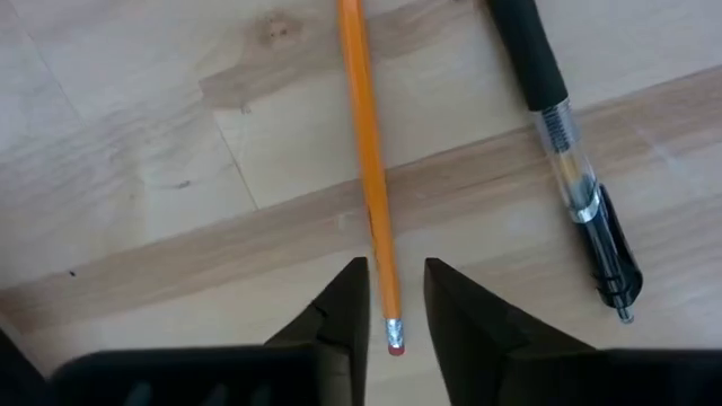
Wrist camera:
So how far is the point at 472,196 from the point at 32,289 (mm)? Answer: 171 mm
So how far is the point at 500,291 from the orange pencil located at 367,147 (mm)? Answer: 81 mm
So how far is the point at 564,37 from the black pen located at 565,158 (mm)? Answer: 38 mm
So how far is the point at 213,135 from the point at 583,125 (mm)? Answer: 124 mm
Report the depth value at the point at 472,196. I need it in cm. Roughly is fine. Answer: 13 cm
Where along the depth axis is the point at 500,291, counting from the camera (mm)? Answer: 148 mm
